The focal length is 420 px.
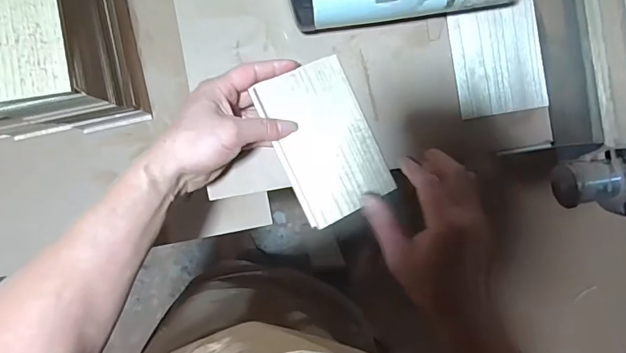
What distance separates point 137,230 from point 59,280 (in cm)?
6.6

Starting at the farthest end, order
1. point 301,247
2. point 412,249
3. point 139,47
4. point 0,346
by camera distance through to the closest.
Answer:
1. point 301,247
2. point 139,47
3. point 412,249
4. point 0,346

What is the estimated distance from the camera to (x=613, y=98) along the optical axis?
39.8 centimetres

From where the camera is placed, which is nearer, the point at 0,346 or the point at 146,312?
the point at 0,346

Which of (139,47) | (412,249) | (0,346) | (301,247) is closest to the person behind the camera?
(0,346)

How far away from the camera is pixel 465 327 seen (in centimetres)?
36.5

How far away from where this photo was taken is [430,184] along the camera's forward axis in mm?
389

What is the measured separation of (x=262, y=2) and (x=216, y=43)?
7.2 cm

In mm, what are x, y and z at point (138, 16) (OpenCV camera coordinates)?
(-249, -229, 610)

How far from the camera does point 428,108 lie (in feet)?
1.545

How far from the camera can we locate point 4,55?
406 mm

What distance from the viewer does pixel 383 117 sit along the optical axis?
18.65 inches

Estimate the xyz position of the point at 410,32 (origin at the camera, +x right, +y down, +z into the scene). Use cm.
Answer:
(10.8, -15.9, 46.8)

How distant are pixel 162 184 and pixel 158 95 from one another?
0.932 ft

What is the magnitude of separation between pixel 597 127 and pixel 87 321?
47.9cm

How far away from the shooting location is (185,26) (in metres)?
0.472

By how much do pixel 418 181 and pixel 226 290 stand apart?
38.5 cm

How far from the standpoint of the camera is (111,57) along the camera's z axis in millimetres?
506

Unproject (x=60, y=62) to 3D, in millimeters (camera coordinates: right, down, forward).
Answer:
(-238, -108, 403)

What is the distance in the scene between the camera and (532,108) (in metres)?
0.469

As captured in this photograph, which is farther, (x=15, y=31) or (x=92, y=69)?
(x=92, y=69)

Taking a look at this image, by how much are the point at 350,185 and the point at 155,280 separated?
1.088 m
